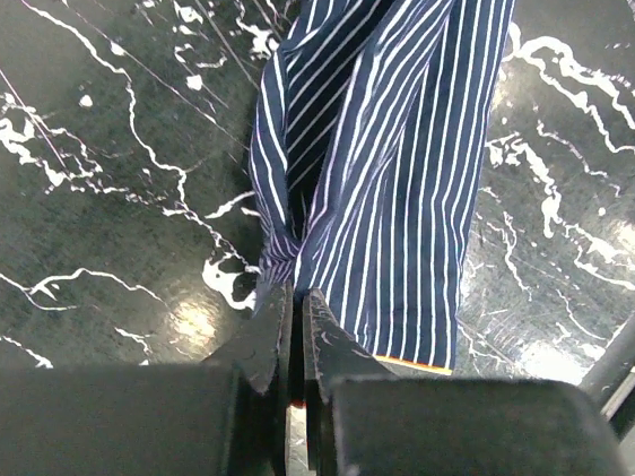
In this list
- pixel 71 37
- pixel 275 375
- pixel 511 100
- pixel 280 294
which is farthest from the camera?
pixel 511 100

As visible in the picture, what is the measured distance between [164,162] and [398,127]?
106mm

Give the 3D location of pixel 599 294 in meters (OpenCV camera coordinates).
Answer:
(0.154, 0.031, 0.241)

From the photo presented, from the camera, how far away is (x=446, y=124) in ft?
0.632

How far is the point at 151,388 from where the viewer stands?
0.033 meters

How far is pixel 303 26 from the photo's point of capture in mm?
173

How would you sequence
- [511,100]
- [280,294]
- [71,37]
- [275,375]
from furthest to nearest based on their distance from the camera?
[511,100], [71,37], [280,294], [275,375]

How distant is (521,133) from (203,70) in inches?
6.28

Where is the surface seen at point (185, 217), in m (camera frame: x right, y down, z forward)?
(-0.062, -0.010, 0.205)

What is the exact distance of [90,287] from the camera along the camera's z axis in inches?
7.97

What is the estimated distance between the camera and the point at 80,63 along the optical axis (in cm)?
19.2

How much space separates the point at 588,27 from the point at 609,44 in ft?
0.049

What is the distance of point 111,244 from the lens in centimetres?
20.2

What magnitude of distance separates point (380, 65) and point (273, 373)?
12.5cm

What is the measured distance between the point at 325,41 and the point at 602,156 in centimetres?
16.2

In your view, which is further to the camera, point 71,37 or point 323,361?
point 71,37

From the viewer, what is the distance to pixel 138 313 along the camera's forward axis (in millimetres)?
207

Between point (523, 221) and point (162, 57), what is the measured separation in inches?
7.67

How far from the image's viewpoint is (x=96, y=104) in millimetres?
194

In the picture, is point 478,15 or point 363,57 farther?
point 478,15

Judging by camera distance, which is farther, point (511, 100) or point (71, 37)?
point (511, 100)

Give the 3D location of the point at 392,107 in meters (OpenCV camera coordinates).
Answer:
(0.029, -0.050, 0.169)

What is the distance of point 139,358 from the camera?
8.24 inches
